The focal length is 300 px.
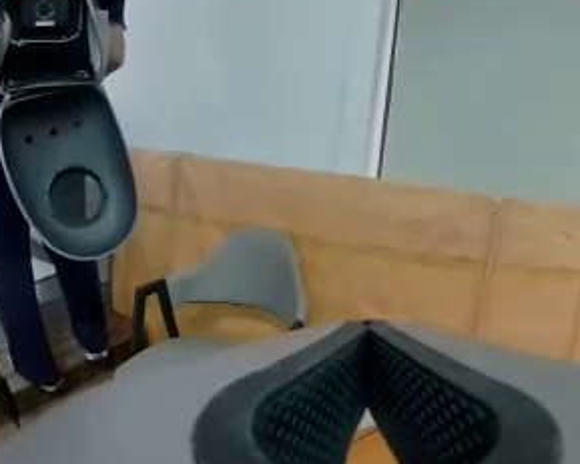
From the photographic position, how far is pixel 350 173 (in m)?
0.983

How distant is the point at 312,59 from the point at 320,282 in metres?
0.795

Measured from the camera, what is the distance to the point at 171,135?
1333 mm

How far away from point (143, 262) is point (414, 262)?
1.187 meters

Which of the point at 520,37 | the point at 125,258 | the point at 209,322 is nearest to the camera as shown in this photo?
the point at 520,37

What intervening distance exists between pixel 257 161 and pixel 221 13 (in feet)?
2.319

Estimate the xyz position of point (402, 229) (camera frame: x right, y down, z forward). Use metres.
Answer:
(0.343, 0.001, 0.895)

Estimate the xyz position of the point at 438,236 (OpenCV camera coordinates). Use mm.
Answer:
(444, 24, 850)

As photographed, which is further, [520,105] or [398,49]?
[398,49]

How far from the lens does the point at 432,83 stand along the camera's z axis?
0.950m

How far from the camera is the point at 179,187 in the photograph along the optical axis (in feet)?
4.134

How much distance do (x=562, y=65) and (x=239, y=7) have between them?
1.344 m

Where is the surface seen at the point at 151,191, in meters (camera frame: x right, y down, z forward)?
(-0.621, -0.162, 1.339)

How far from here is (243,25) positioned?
3.573 feet

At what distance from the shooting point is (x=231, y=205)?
115.6cm

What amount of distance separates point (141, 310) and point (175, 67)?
1.054 meters

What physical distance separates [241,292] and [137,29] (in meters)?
1.483

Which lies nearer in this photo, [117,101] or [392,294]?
[392,294]

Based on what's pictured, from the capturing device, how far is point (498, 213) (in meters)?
0.759

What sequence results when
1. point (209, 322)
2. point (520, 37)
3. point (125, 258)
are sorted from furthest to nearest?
point (125, 258) → point (209, 322) → point (520, 37)

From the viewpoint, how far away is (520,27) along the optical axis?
29.28 inches

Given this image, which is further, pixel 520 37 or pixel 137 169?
pixel 137 169

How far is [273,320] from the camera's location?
1.145m
